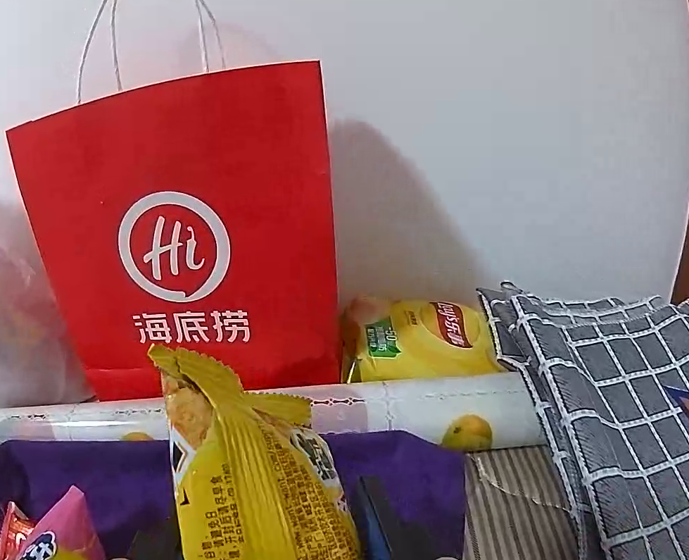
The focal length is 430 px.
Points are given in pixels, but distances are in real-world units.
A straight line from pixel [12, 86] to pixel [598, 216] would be 63 cm long.
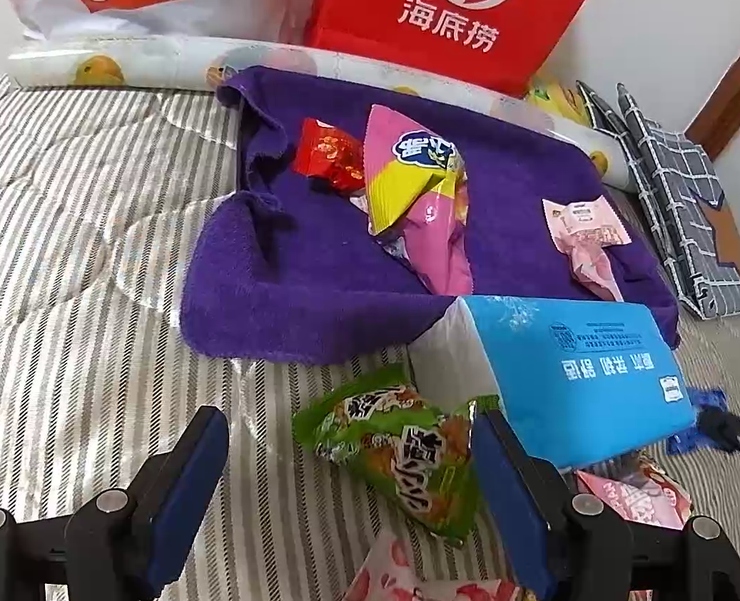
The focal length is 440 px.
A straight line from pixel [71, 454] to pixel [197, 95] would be 28 cm long.
